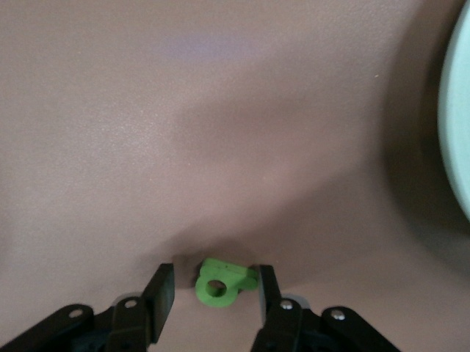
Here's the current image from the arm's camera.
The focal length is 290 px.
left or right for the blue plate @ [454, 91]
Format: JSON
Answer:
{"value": "right"}
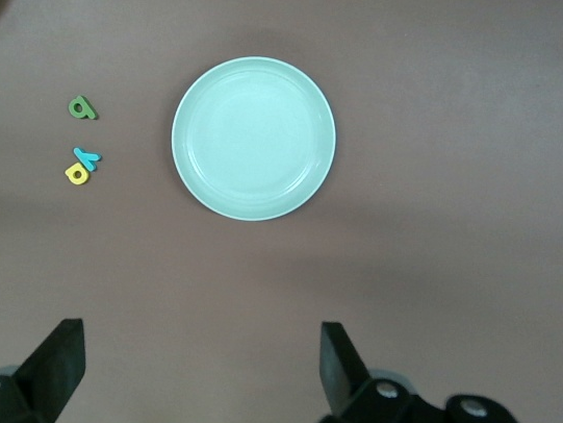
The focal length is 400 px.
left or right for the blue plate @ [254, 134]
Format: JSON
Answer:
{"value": "right"}
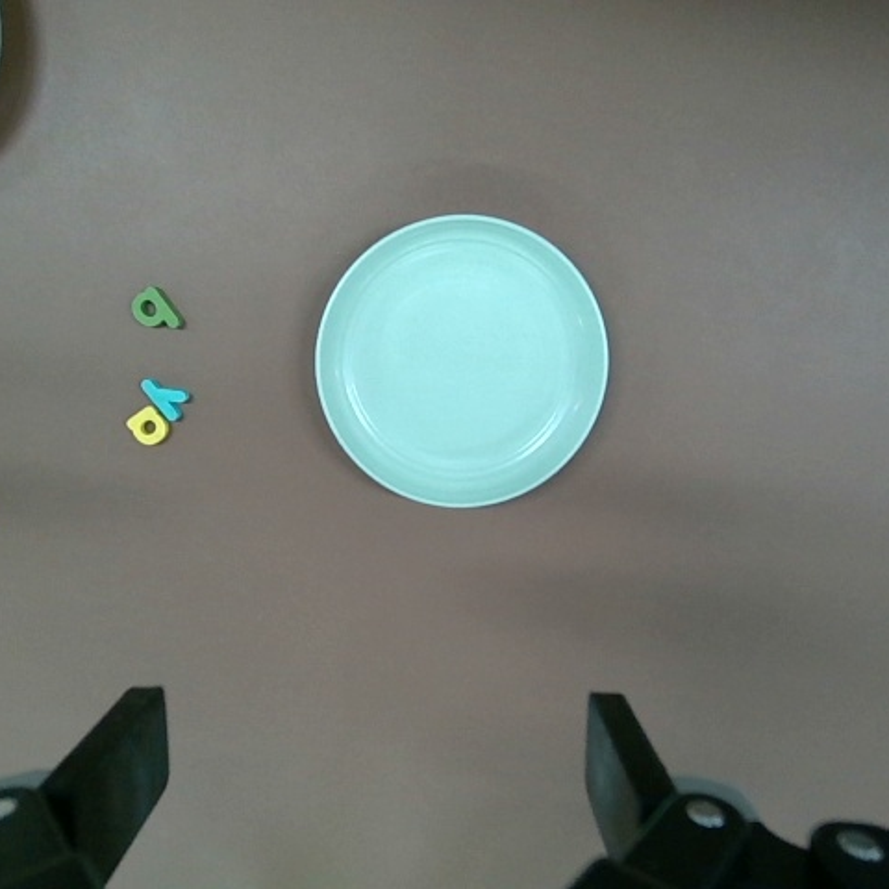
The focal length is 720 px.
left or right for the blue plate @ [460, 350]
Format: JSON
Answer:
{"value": "right"}
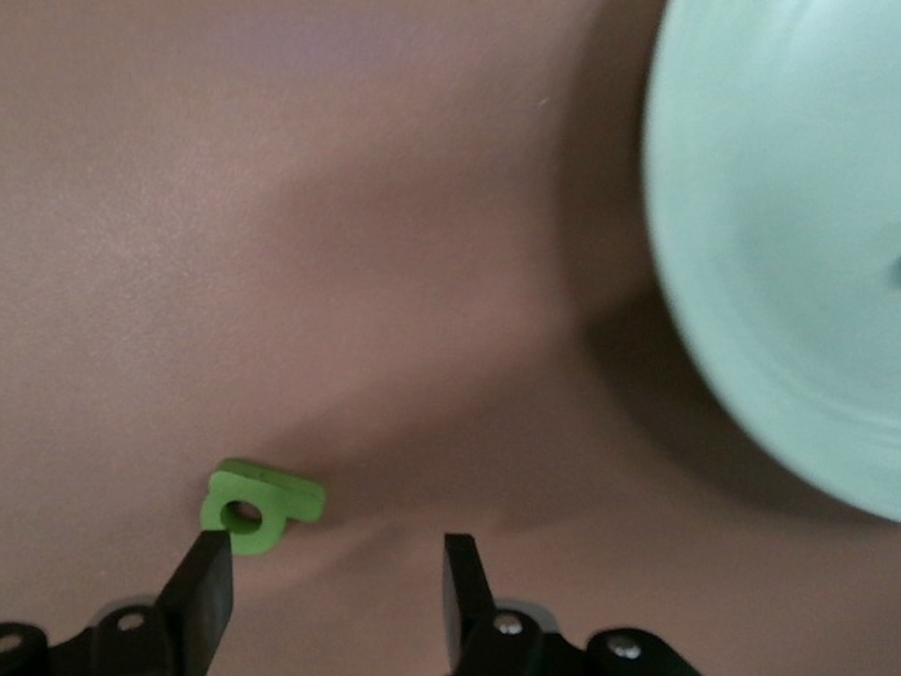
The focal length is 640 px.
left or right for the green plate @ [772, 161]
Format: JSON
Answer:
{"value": "right"}
